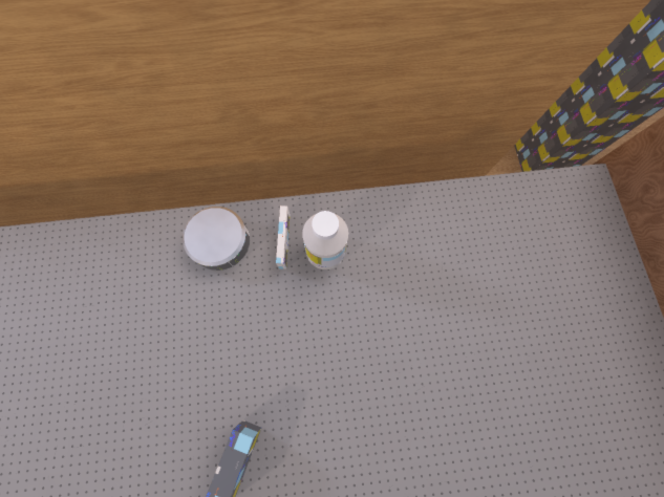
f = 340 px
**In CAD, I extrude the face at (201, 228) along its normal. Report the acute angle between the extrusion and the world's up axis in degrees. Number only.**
0

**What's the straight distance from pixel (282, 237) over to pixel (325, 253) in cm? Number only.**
8

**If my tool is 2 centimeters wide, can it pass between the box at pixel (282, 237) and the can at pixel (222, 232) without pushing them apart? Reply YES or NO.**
YES

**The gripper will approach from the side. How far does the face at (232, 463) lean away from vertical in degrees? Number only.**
90

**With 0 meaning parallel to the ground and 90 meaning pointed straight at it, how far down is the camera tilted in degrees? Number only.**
74

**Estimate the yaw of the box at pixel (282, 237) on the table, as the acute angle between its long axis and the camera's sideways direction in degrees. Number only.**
89

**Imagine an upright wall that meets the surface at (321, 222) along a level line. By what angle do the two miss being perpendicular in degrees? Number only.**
0

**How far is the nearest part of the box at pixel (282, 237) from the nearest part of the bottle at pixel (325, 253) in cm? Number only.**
3

